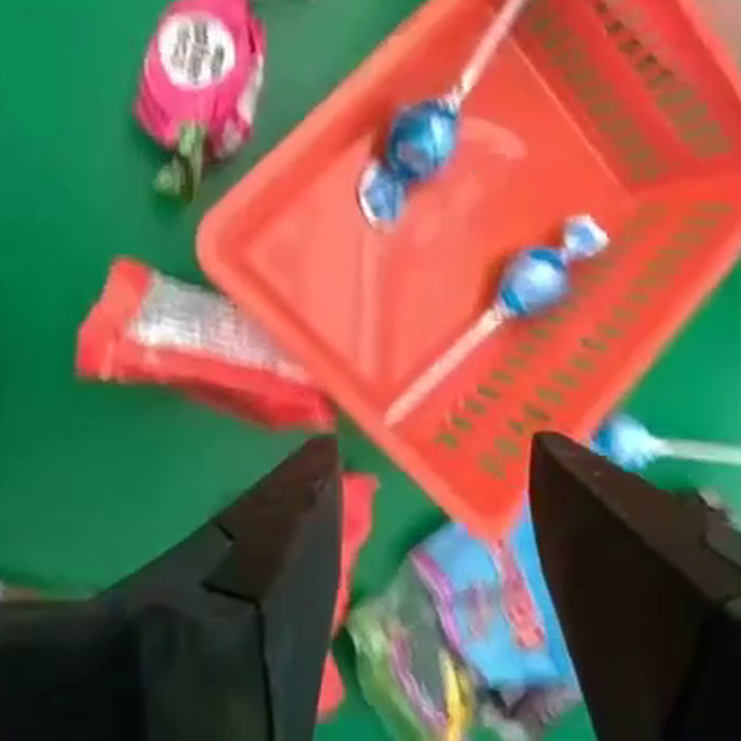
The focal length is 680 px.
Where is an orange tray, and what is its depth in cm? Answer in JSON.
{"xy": [624, 196], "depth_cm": 25.2}
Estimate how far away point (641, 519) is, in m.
0.075
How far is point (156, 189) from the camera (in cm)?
20.3
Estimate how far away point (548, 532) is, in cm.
9.9
